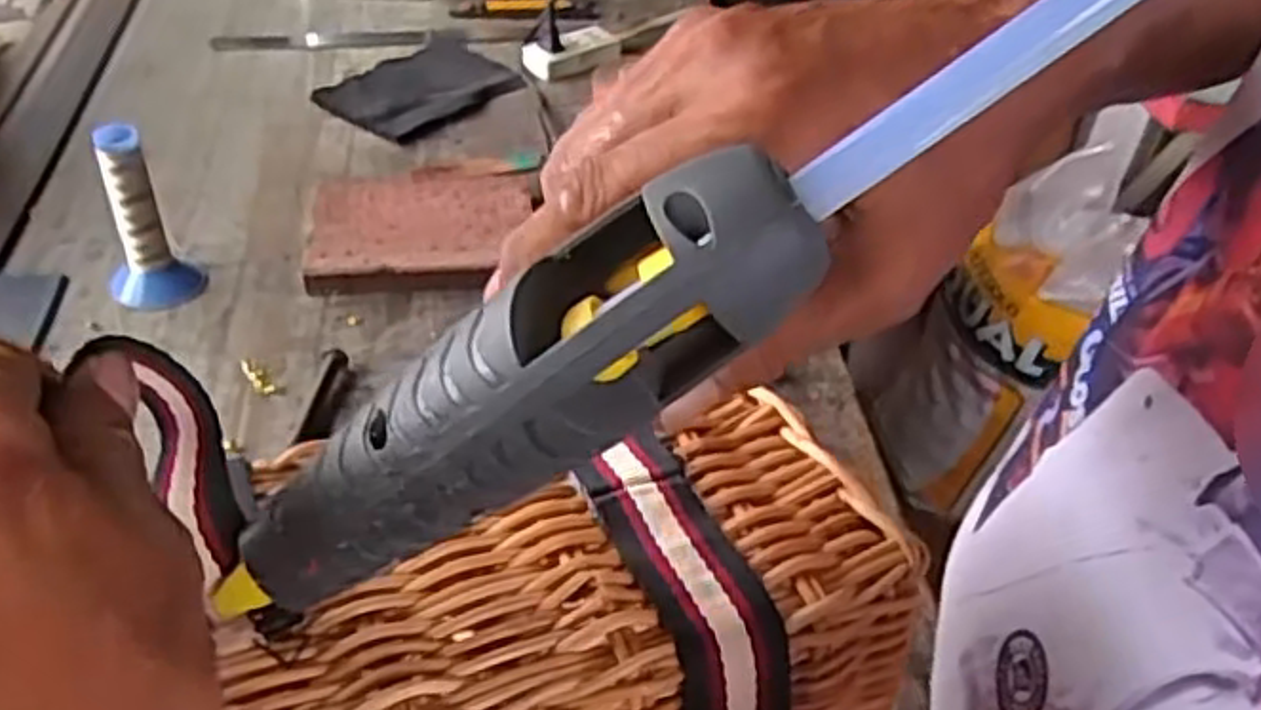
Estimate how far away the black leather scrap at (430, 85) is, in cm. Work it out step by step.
Edge pixels: (312, 101), (523, 80)
Real span ≈ 21.7 cm
Span in the image = √((523 - 312)² + (101 - 80)²) = 212 px
Focal length ≈ 1110 px
Distance = focal length · real span / span in the image = 1110 · 21.7 / 212 = 113.6 cm
